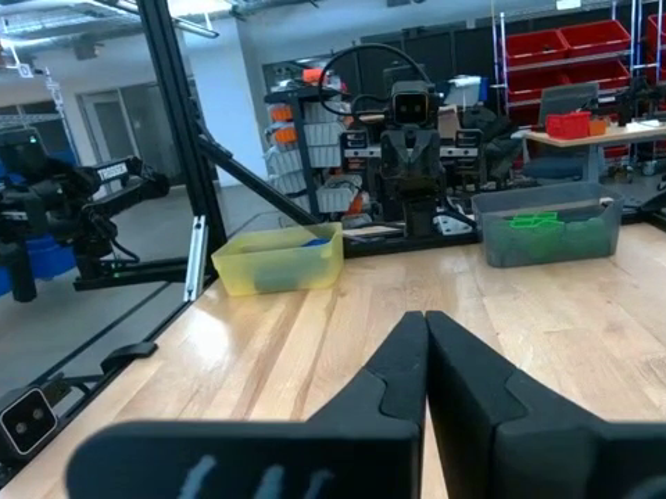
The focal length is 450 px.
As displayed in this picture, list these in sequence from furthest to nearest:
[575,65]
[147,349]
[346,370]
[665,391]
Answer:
[575,65], [147,349], [346,370], [665,391]

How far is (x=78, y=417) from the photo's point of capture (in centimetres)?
44.7

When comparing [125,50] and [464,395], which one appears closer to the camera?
[464,395]

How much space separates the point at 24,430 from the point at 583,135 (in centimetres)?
245.2

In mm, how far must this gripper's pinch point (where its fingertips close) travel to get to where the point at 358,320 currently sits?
432

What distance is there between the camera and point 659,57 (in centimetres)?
319.4

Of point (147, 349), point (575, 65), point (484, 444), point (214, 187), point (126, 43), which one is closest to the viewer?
point (484, 444)

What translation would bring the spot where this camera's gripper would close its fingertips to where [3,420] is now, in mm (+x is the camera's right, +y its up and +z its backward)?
(-285, -119, -277)

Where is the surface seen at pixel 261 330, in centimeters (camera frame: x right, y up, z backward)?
(-8.5, -9.9, -55.4)

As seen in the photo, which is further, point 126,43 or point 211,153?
point 126,43

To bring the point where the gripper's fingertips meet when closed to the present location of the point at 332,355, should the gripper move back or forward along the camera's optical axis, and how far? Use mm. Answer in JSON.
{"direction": "forward", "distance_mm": 361}

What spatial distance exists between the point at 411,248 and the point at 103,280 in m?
0.556

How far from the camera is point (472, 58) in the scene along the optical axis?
3687 mm

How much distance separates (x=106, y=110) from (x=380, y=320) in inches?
178.04

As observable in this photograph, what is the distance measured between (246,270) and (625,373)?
487 mm

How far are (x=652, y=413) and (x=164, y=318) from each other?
1.909 feet

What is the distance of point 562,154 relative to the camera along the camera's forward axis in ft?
8.308

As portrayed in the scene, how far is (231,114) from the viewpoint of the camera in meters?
4.641

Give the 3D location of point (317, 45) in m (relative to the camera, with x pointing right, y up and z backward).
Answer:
(-0.141, 1.935, -4.279)

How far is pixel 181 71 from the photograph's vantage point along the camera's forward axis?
0.711 m

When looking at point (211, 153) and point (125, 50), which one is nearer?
point (211, 153)

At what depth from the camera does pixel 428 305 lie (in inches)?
21.06

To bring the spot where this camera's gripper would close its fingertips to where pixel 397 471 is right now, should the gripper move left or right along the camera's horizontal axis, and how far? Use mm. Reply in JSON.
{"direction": "left", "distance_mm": 16}

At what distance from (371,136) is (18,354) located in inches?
107.18

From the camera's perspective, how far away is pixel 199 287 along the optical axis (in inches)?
28.31

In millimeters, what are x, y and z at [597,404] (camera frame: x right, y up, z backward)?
(202, -118, -322)

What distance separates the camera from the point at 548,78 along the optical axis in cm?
348.7
